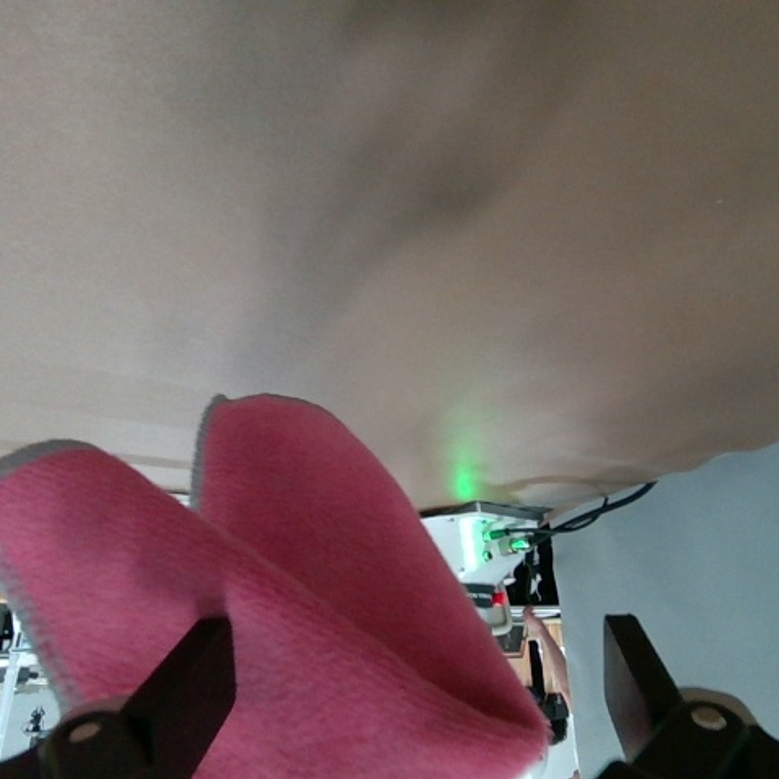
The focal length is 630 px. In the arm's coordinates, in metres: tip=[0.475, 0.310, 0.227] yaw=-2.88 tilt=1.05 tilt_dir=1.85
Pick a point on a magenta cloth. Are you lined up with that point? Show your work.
Magenta cloth: pixel (372, 672)
Going straight down, the gripper lands at: (410, 34)
Gap right in the image ≈ -0.012 m
Gap up in the image ≈ -0.003 m
Image right, in the arm's axes = (cos(yaw), sin(yaw)) = (cos(-2.88), sin(-2.88)) = (-0.966, -0.259)
Image up, in the arm's axes = (-sin(yaw), cos(yaw)) = (0.259, -0.966)
Move = gap right · image right + gap up · image up = -0.012 · (-0.966, -0.259) + (-0.003) · (0.259, -0.966) = (0.011, 0.006) m
Goal = tip + move = (0.475, 0.310) + (0.011, 0.006) = (0.486, 0.316) m
Distance to move = √(0.011² + 0.006²) = 0.013 m
Lined up (within 0.02 m)? 0.013 < 0.02, so yes
